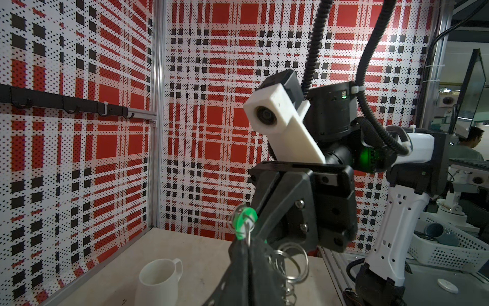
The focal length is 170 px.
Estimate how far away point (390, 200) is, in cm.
39.8
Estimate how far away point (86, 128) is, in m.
0.482
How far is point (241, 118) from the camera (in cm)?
70.8
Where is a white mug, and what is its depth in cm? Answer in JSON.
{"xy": [157, 291], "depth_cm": 37.9}
